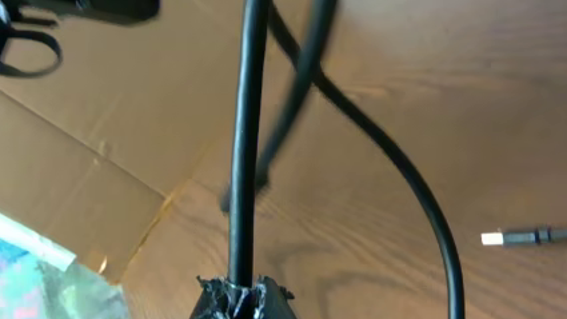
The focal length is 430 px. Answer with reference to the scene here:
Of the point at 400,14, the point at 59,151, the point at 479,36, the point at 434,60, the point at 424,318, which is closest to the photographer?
the point at 424,318

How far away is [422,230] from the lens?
34.8 cm

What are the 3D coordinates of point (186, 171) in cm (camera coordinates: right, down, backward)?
(-21.4, 2.6, -92.9)

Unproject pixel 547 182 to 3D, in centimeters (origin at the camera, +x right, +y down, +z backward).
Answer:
(16.6, 1.4, -29.5)

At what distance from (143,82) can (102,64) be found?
8.8cm

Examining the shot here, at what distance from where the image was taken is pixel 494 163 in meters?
0.335

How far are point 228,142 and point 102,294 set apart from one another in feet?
1.397

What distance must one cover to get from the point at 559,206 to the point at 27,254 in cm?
88.0

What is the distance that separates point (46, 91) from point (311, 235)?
0.634 m

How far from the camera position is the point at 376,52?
0.587 m

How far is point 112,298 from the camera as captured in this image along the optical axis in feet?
2.906

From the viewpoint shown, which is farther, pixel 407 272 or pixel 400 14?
pixel 400 14

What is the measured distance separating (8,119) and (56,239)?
25.7 cm

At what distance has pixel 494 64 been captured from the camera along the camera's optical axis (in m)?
0.400

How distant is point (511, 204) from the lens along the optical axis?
30.4 centimetres

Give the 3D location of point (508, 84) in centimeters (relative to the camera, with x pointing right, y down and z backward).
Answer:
(18.0, -6.0, -37.1)

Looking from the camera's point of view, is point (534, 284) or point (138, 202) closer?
point (534, 284)

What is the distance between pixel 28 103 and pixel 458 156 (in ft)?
2.509

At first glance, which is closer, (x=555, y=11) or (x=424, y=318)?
(x=424, y=318)

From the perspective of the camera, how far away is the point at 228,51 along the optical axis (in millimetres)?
942

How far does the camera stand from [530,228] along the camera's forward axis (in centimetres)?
28.4

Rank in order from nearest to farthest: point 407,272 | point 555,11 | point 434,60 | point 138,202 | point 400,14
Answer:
point 407,272 < point 555,11 < point 434,60 < point 400,14 < point 138,202

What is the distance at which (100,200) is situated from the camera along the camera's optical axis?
2.832 feet
